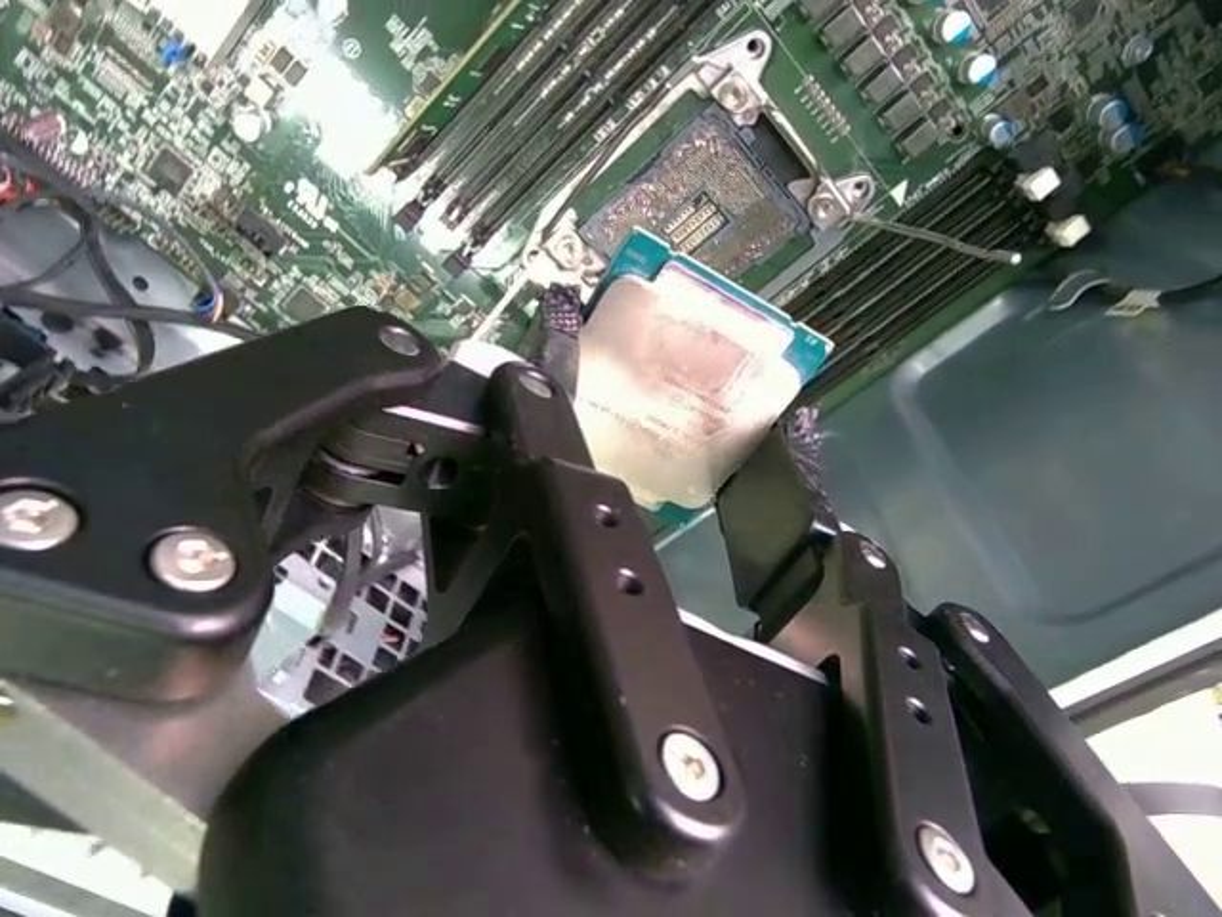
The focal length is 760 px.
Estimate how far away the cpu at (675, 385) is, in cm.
15.3
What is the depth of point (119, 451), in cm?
6.6
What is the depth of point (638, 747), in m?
0.061
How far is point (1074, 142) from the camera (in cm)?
23.4
